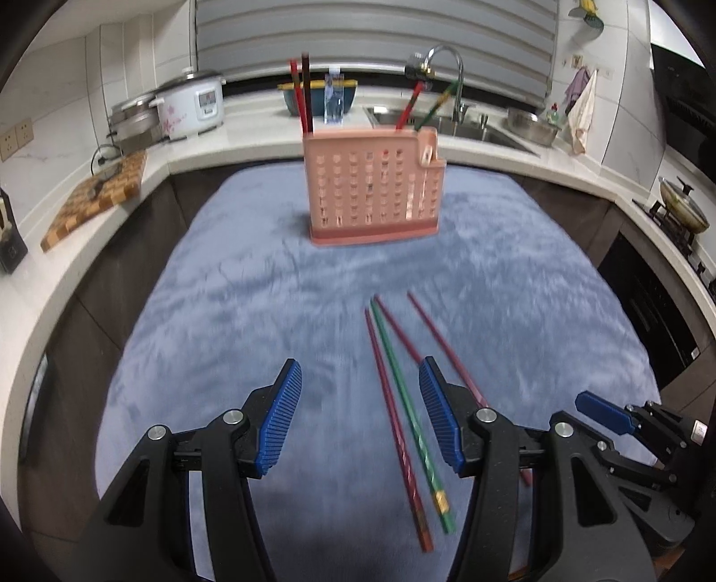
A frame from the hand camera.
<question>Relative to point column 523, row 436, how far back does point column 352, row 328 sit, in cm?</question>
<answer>~20.3 centimeters.</answer>
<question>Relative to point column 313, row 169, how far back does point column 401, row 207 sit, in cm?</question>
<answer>~5.1 centimeters.</answer>
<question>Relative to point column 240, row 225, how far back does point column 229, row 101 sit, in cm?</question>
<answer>~51.0 centimeters.</answer>
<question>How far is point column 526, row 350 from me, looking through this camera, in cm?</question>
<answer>~25.3 centimeters.</answer>
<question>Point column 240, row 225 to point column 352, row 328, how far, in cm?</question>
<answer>~26.3 centimeters.</answer>
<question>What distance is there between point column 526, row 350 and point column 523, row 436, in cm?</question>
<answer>~22.5 centimeters.</answer>
